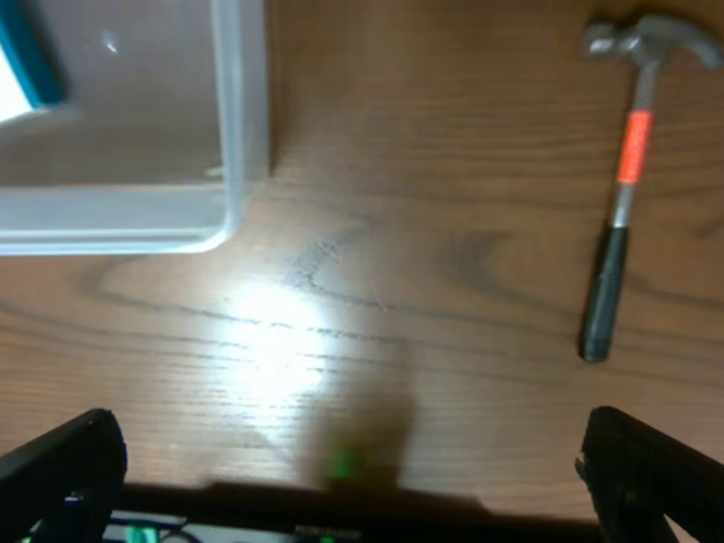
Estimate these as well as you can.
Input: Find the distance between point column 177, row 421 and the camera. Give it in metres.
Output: It's roughly 0.334 metres from the lens.
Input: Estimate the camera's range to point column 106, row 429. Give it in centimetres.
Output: Roughly 8.9 centimetres.
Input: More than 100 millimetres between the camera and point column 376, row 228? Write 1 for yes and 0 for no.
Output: 1
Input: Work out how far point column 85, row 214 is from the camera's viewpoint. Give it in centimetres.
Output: Roughly 29.3 centimetres.
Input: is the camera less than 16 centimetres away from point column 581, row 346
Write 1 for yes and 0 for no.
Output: 0
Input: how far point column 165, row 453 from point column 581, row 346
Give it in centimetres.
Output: Around 28.7 centimetres.
